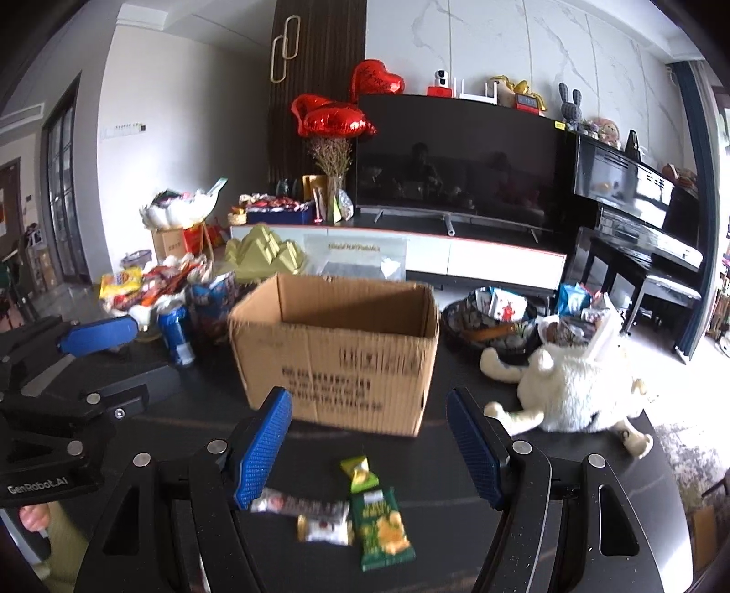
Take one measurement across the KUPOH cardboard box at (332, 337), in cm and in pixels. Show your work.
Actual size ≈ 20.3 cm
Edge pixels: (325, 424), (337, 277)
Apparent size = √((337 − 325)² + (424 − 277)²) = 147 px
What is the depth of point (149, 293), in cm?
43.8
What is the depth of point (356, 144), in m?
1.396
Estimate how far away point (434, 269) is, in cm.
140.6
